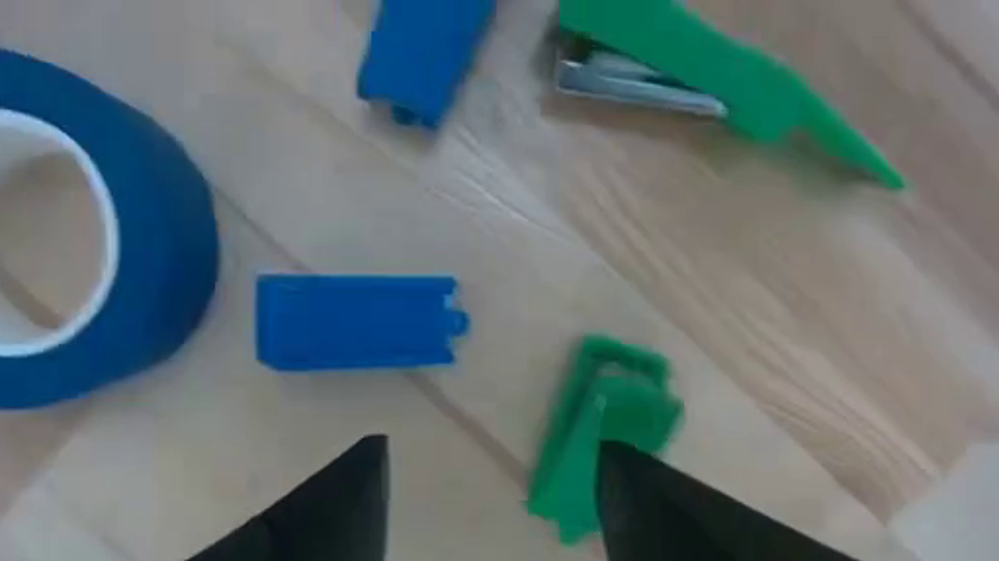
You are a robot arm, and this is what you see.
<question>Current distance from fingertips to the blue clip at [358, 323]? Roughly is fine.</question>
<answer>That's about 3 centimetres.</answer>
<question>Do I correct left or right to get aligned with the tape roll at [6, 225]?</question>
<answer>Left for the tape roll at [6, 225].</answer>
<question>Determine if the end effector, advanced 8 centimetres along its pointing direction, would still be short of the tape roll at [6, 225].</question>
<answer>No</answer>
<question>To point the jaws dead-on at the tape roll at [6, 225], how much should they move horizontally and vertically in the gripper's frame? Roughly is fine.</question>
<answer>It's 10 centimetres left and 3 centimetres up in the gripper's frame.</answer>
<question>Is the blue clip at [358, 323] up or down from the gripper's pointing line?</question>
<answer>It's up.</answer>
